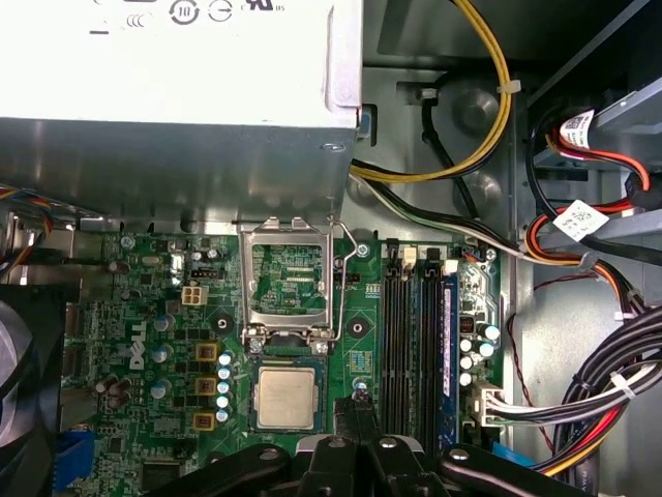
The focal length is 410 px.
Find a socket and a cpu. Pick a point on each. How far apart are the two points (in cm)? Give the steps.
Socket: at (251, 384), depth ≈ 22.2 cm
Cpu: at (286, 398), depth ≈ 22.0 cm
Gap in the image plane ≈ 2.0 cm
Depth gap = 22.2 - 22.0 = 0.2 cm
Straight-line distance = sqrt(gap in the image plane^2 + depth gap^2) = sqrt(2.0^2 + 0.2^2) = 2.0 cm
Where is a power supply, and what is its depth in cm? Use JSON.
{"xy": [175, 84], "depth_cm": 9.3}
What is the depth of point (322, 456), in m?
0.10
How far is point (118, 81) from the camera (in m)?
0.09
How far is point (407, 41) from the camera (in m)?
0.23
